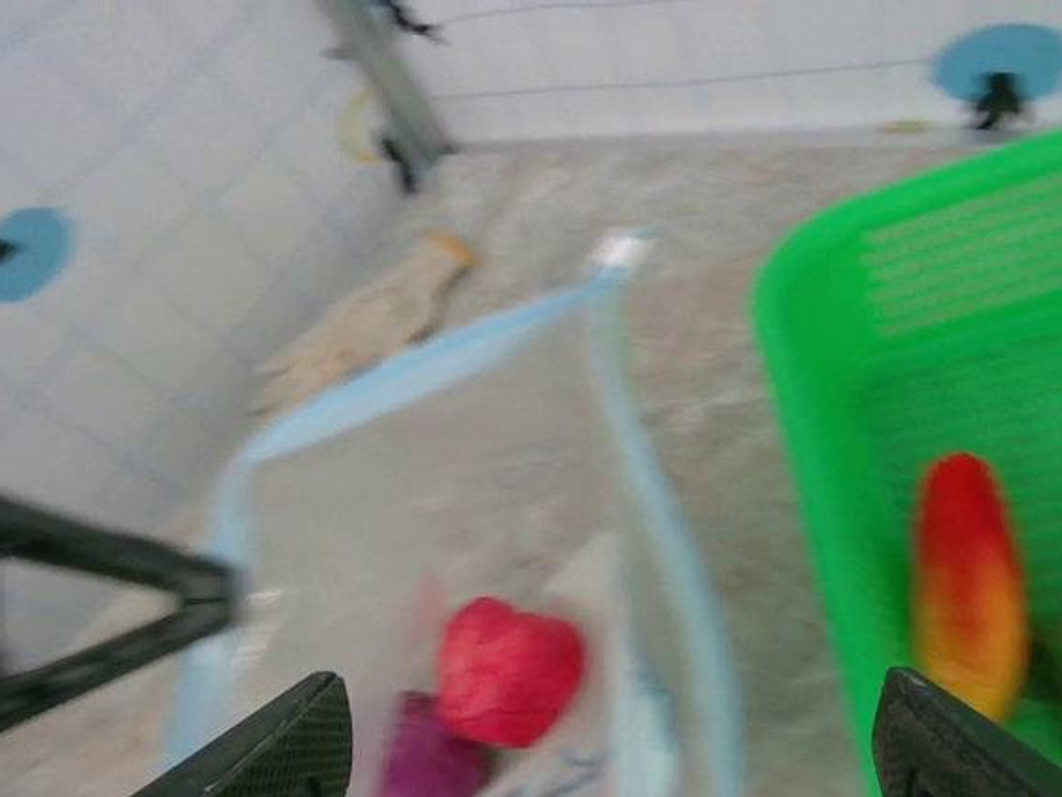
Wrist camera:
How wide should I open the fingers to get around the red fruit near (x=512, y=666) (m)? The red fruit near (x=512, y=666): about 0.067m.
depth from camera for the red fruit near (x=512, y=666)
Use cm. It's roughly 33.1cm from the lens.
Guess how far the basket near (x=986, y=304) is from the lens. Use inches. I'd say 15.8in.
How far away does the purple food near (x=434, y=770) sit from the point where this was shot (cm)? Roughly 34.0cm.
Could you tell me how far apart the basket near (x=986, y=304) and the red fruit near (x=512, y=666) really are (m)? They're about 0.320m apart.
